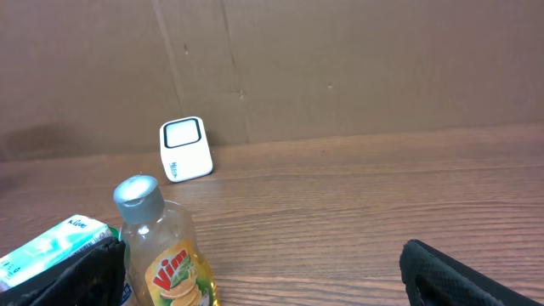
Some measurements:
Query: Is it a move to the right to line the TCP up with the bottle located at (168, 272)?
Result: No.
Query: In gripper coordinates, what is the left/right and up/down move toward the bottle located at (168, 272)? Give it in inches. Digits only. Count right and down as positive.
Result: [-3.1, 4.0]
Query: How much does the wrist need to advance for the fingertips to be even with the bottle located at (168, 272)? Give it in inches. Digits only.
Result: 3.3
